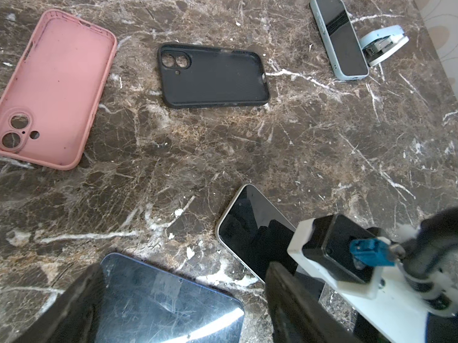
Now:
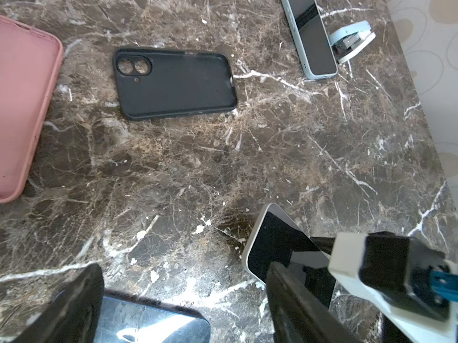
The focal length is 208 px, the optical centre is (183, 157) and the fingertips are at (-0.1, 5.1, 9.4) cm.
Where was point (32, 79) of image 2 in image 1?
[90, 67]
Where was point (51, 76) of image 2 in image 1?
[107, 65]
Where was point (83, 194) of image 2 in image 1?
[129, 170]
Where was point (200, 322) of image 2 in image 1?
[233, 302]
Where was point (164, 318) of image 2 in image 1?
[200, 293]
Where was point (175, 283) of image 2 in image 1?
[209, 263]
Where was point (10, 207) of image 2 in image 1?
[68, 175]
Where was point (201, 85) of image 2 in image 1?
[235, 80]
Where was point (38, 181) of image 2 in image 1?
[92, 155]
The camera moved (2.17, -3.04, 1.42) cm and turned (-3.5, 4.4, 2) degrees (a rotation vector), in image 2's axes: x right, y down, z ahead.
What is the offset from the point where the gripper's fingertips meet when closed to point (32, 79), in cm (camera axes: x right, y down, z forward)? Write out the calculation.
Same point in image 1: (90, 67)
Lens distortion: small
Without the rotation = (90, 67) rotated by (3.5, -4.4, -2) degrees = (63, 51)
Shift in x = 63 - 32 = 31 px
Pixels from centre = 63 - 183 = -120 px
Depth = (focal length * move right - pixels from centre * move ahead) / shift = (208 * 2.17 - (-120) * 1.42) / 31 = (451.36 - (-170.4)) / 31 = 621.76 / 31 = 20.1 cm
Right of the camera: about -14.7 cm
Down from the camera: about -7.0 cm
Offset = (right, down, depth) - fingertips = (-14.7, -7.0, 20.1) - (-0.1, 5.1, 9.4) = (-14.6, -12.1, 10.7) cm
Between the fingers? no
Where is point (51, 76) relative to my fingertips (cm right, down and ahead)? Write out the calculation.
Same point in image 1: (107, 65)
Lens distortion: small
Without the rotation = (107, 65) rotated by (3.5, -4.4, -2) degrees = (82, 49)
Shift in x = 82 - 51 = 31 px
Pixels from centre = 82 - 183 = -101 px
Depth = (focal length * move right - pixels from centre * move ahead) / shift = (208 * 2.17 - (-101) * 1.42) / 31 = (451.36 - (-143.42)) / 31 = 594.78 / 31 = 19.2 cm
Right of the camera: about -12.2 cm
Down from the camera: about -7.0 cm
Offset = (right, down, depth) - fingertips = (-12.2, -7.0, 19.2) - (-0.1, 5.1, 9.4) = (-12.1, -12.1, 9.8) cm
Between the fingers? no
